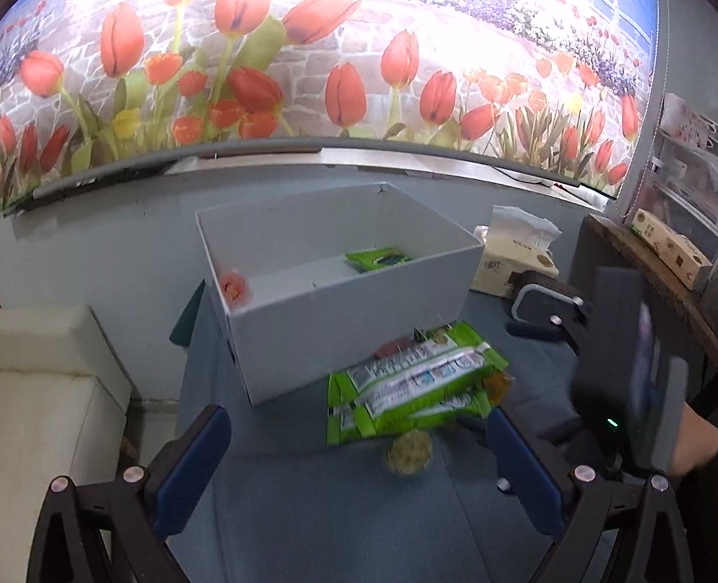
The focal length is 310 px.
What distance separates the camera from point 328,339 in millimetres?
278

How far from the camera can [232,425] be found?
0.254 meters

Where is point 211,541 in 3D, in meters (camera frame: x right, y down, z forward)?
(-0.118, 0.194, 0.165)

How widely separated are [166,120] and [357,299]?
15.13 inches

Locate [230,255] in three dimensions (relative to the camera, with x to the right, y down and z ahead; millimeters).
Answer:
(-171, -50, 389)

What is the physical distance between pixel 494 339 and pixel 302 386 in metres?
0.258

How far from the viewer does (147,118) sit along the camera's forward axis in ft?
1.063

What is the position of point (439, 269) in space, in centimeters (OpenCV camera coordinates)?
(8.3, -2.3, 31.3)

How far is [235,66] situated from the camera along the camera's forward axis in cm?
32.6

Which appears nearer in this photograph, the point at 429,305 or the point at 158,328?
the point at 429,305

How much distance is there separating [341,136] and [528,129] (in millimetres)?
347

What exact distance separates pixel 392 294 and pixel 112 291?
61.7cm

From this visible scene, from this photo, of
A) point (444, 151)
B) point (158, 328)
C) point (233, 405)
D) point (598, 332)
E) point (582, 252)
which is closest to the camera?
point (598, 332)

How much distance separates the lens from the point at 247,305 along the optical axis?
14.88 inches

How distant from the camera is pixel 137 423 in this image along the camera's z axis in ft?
2.506

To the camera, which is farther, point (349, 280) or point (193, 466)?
point (349, 280)

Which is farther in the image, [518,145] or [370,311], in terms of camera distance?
[518,145]

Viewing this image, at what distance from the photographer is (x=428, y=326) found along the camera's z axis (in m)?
0.372

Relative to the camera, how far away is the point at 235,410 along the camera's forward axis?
268 mm

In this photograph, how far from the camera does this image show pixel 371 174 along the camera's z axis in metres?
0.516

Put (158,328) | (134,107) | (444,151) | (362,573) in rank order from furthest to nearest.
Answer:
1. (158,328)
2. (444,151)
3. (134,107)
4. (362,573)

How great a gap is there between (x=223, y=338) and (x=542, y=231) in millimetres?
467

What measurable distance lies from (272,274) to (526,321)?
14.90 inches
